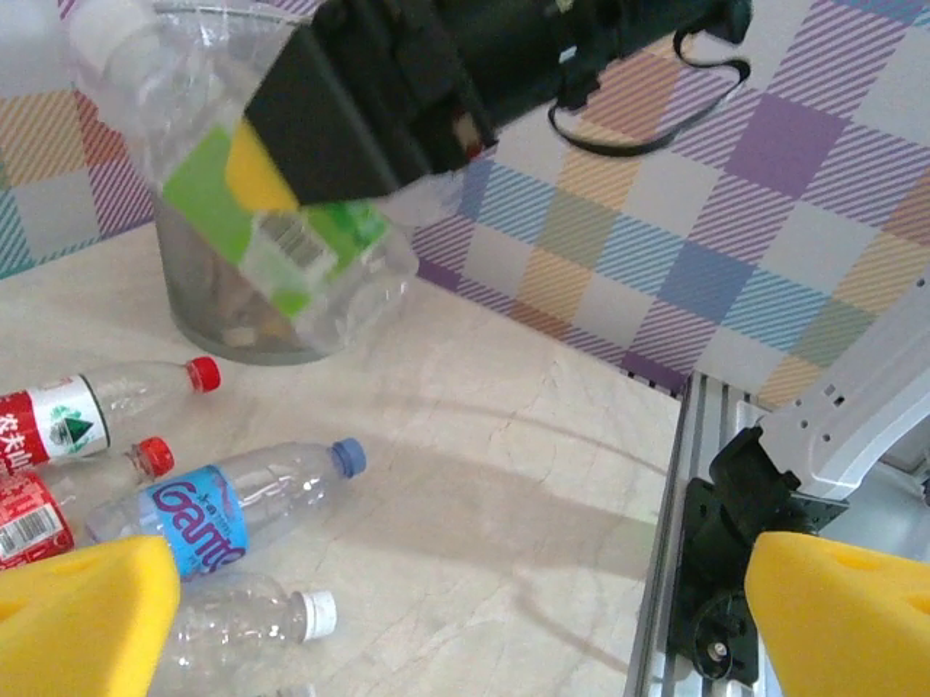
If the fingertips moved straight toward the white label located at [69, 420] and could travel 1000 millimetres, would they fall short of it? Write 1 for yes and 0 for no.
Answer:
0
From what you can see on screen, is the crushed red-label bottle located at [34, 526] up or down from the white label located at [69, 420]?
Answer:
down
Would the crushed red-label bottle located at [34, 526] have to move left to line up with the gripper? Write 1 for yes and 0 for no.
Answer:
0
